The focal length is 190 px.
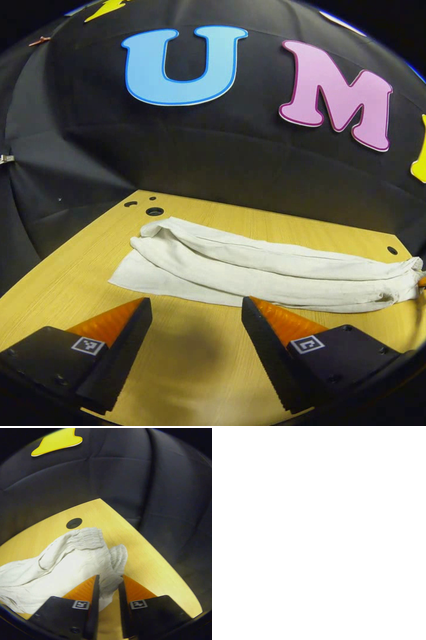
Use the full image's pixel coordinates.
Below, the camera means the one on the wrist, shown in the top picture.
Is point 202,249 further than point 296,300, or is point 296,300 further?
point 202,249

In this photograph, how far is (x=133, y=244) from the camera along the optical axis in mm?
394

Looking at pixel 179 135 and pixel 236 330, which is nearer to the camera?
pixel 236 330

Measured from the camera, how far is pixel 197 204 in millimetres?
643

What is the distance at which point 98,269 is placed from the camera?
31.9 cm

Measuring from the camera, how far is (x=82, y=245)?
14.87 inches

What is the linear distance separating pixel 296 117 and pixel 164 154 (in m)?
0.390

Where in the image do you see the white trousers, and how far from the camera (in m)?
[256, 270], 0.366 m

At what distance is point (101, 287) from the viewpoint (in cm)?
27.9

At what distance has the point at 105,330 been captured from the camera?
0.079 m

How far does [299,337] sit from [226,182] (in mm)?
527

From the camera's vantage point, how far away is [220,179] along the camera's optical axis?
569mm

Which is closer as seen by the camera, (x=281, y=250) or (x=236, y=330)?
(x=236, y=330)

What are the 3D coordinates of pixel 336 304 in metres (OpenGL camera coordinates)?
(0.250, -0.201, -0.274)

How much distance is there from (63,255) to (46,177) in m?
0.393

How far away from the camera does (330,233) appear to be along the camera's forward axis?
0.542 m

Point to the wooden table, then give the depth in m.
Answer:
(66, 278), 0.273 m

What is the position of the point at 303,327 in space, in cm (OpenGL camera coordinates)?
(6.0, -8.1, -9.0)

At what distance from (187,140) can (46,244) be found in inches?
27.12
